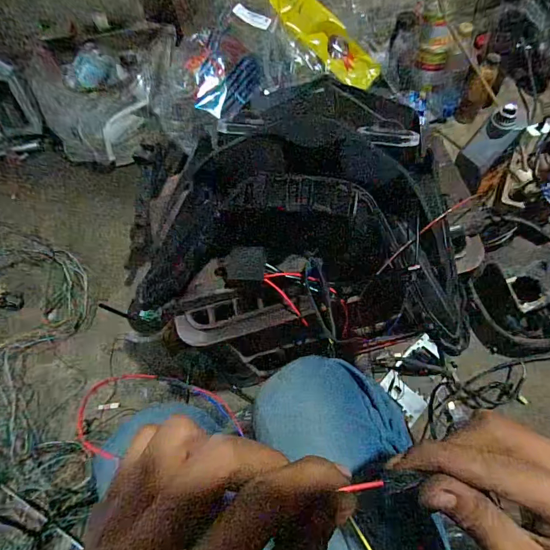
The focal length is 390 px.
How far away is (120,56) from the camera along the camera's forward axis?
1.11m

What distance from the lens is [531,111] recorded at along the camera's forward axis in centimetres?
93.2

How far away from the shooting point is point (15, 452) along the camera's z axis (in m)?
0.78

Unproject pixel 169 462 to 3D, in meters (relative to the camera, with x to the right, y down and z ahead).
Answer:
(-0.042, 0.076, 0.160)

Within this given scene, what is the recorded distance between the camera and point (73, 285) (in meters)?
0.90

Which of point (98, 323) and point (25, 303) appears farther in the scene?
point (25, 303)

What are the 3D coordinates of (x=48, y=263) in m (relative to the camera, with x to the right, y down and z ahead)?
(-0.495, -0.023, 0.931)

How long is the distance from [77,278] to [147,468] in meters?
0.82

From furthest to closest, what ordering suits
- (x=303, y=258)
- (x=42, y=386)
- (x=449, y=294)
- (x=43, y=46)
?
(x=43, y=46) > (x=42, y=386) > (x=303, y=258) > (x=449, y=294)

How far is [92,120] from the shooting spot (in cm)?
101.4

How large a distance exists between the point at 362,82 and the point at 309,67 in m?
0.12

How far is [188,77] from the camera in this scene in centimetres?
95.3

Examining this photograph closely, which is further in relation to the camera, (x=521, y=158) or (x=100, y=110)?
(x=100, y=110)

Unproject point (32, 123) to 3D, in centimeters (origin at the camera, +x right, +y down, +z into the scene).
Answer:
(-64.5, -40.6, 115.1)

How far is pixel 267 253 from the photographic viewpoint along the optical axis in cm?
49.1

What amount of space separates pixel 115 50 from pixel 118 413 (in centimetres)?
92.1

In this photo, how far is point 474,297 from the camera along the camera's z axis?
2.226 ft

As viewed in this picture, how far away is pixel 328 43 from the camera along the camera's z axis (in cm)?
84.3

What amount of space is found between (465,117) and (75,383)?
104.5cm

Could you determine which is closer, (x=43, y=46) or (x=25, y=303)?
(x=25, y=303)

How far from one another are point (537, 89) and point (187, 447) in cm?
116.7

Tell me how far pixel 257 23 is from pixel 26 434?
0.94 metres

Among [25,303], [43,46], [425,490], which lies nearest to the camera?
[425,490]
